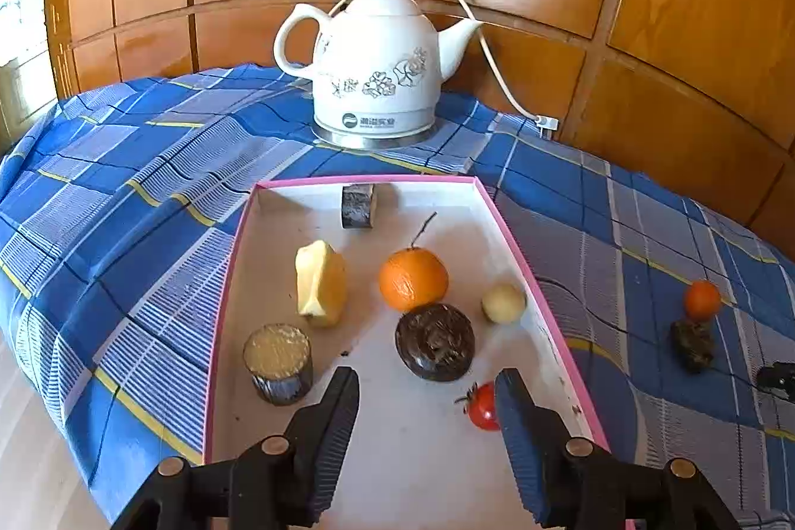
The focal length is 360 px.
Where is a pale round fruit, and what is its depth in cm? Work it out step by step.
Location: (503, 303)
Edges: (482, 302), (527, 302)
Span in pixels = 527 - 482 = 45 px
Actual span: about 2.9 cm
Depth = focal length * actual span / span in pixels = 360 * 2.9 / 45 = 23.2 cm
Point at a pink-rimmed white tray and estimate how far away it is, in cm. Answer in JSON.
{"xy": [233, 281], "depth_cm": 20.0}
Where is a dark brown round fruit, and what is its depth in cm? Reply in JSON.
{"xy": [434, 342], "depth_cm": 18.7}
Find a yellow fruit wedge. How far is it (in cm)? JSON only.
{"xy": [320, 292], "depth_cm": 19.1}
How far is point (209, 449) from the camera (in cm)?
12.9
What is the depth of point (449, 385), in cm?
19.7
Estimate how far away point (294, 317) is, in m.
0.214
